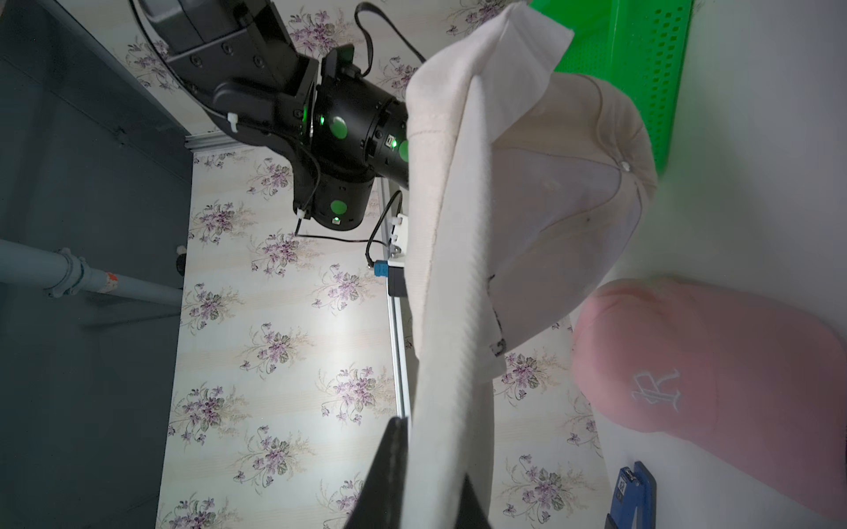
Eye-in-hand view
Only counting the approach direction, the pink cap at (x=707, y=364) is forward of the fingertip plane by 141 millimetres.
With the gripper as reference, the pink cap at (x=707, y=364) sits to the right.
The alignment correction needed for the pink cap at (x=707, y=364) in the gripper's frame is 266 millimetres right and 115 millimetres down.
